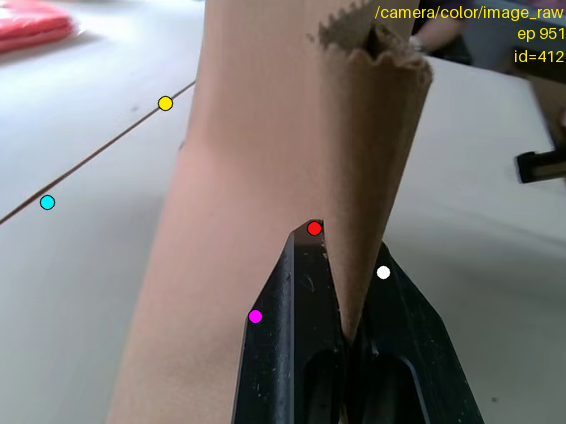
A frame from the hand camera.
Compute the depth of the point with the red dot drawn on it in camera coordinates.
8.1 centimeters
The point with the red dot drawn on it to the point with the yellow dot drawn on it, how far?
33.1 centimeters
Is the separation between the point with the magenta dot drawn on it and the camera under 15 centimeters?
yes
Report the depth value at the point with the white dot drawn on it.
6.8 centimeters
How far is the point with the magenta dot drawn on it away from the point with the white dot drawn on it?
2.3 centimeters
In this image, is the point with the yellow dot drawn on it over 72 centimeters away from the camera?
no
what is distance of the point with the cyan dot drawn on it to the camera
25.0 centimeters
